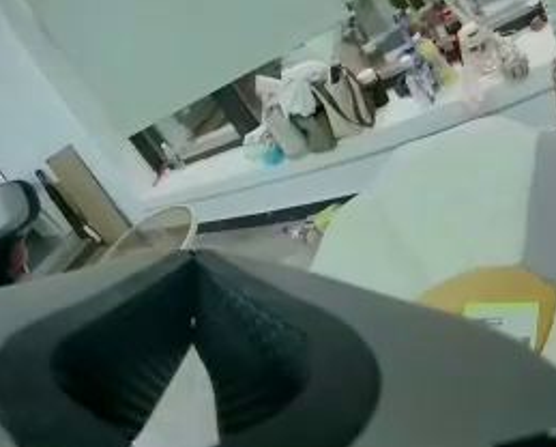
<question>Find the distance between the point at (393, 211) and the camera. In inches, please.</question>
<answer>38.9 inches or so.</answer>
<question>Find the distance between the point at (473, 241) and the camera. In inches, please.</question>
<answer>34.0 inches or so.</answer>
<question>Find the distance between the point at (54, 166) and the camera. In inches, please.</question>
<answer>95.7 inches or so.</answer>
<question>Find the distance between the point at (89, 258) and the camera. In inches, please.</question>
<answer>111.2 inches or so.</answer>
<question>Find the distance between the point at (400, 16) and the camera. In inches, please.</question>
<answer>54.3 inches or so.</answer>
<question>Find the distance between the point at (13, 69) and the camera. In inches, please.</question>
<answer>67.6 inches or so.</answer>
